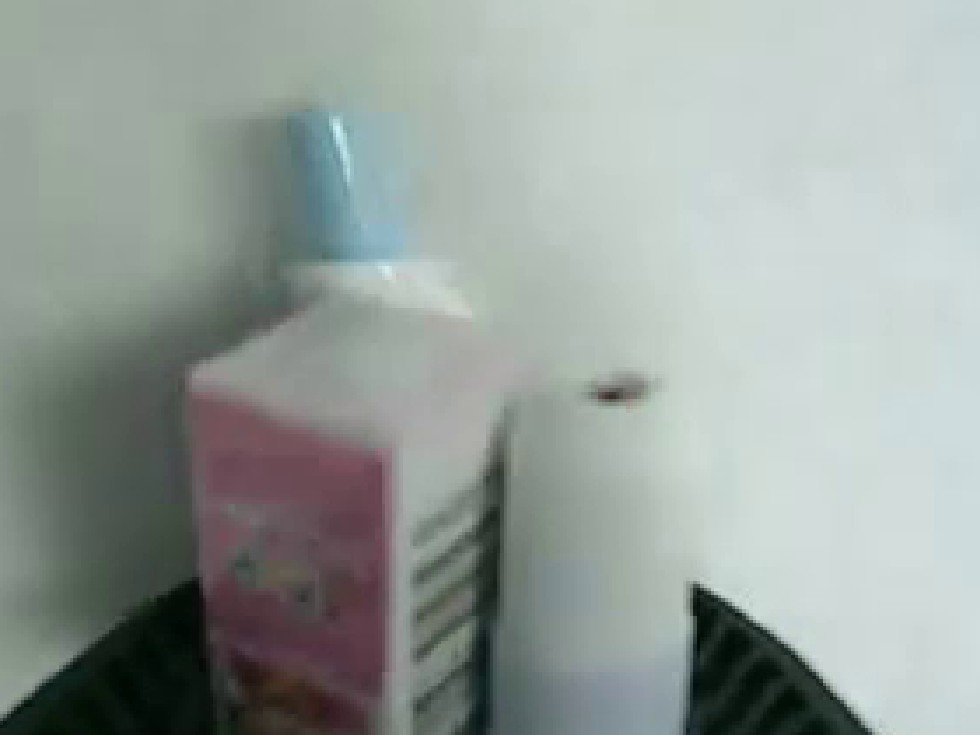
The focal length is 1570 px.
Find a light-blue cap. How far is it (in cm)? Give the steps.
Position in the image: (341, 155)
Edges: (340, 113), (356, 259)
Apparent span = √((356 − 340)² + (259 − 113)²) = 147 px
Real span ≈ 1.1 cm
Depth = focal length × real span ÷ apparent span = 1570 × 1.1 ÷ 147 = 11.7 cm
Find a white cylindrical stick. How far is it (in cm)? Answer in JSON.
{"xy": [596, 523], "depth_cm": 10.4}
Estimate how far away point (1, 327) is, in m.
0.125
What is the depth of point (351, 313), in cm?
11.6
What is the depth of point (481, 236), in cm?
12.4
